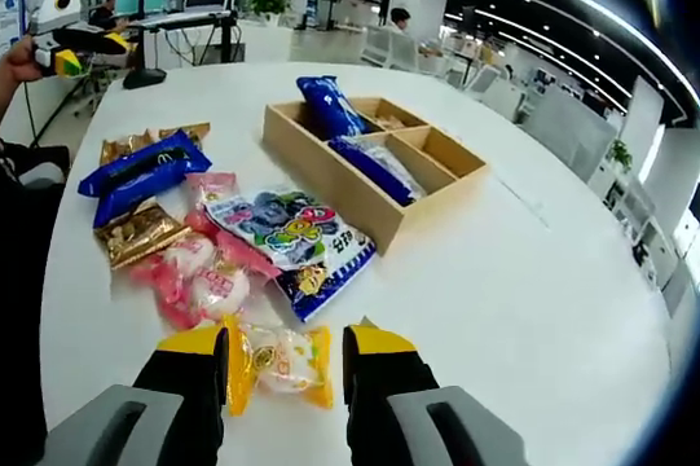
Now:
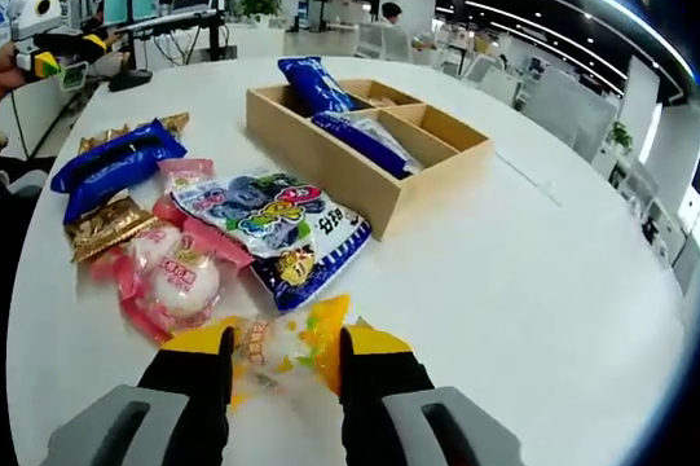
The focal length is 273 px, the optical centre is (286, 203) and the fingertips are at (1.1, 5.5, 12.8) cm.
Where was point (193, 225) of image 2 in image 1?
[225, 238]
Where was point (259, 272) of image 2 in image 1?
[280, 282]
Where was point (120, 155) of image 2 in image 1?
[151, 166]
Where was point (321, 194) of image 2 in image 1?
[335, 216]
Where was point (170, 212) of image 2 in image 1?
[202, 224]
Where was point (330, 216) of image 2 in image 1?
[342, 237]
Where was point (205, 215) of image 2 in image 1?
[235, 229]
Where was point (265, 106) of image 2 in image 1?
[284, 124]
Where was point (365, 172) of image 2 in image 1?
[374, 198]
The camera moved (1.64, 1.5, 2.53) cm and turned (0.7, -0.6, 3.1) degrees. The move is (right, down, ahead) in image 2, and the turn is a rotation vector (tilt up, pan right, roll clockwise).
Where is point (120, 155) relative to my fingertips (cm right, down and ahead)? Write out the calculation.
Same point in image 1: (151, 166)
Lens distortion: too large to triangulate
Depth ≈ 18.3 cm
Right of the camera ≈ -12.9 cm
Down from the camera ≈ -3.7 cm
Offset = (right, down, depth) − fingertips = (-12.9, -3.7, 18.3) − (1.1, 5.5, 12.8) = (-14.0, -9.2, 5.5) cm
Between the fingers? no
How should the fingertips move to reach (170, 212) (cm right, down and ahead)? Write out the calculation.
Same point in image 1: (202, 224)
Lens distortion: too large to triangulate
Depth ≈ 16.0 cm
Right of the camera ≈ -7.3 cm
Down from the camera ≈ 0.6 cm
Offset = (right, down, depth) − fingertips = (-7.3, 0.6, 16.0) − (1.1, 5.5, 12.8) = (-8.4, -4.9, 3.2) cm
Between the fingers? no
